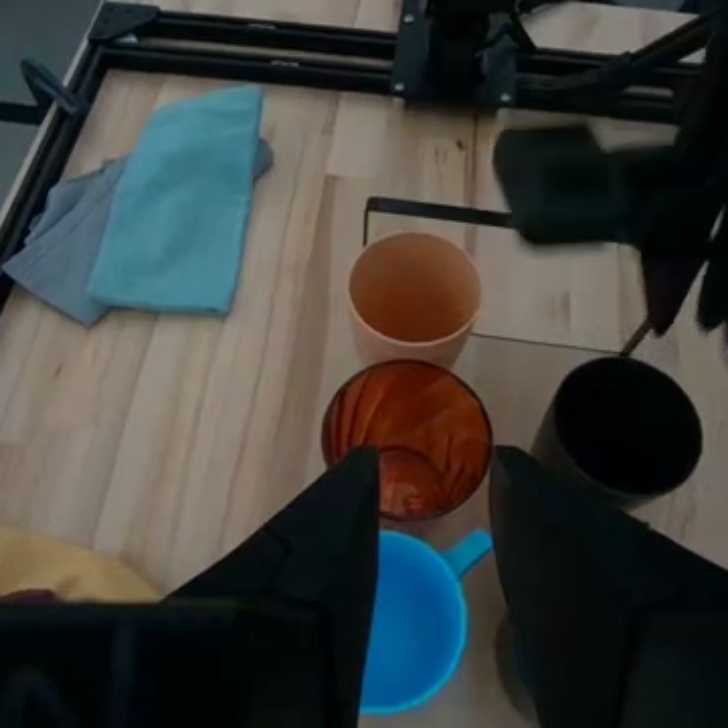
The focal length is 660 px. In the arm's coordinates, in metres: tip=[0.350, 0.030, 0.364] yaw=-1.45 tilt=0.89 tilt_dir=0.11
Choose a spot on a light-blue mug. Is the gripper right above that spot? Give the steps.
Light-blue mug: at (411, 619)
Where the gripper would land: (391, 692)
Error right in the image ≈ 0.008 m
Error up in the image ≈ 0.027 m
Image right, in the arm's axes = (cos(yaw), sin(yaw)) = (cos(-1.45), sin(-1.45)) = (0.121, -0.993)
Image up, in the arm's axes = (-sin(yaw), cos(yaw)) = (0.993, 0.121)
Move = error right × image right + error up × image up = 0.008 × (0.121, -0.993) + 0.027 × (0.993, 0.121) = (0.028, -0.005) m
New position = tip + move = (0.350, 0.030) + (0.028, -0.005) = (0.378, 0.025) m
Distance to move = √(0.028² + (-0.005)²) = 0.028 m
Lined up (within 0.02 m)? 0.028 ≥ 0.02, so no
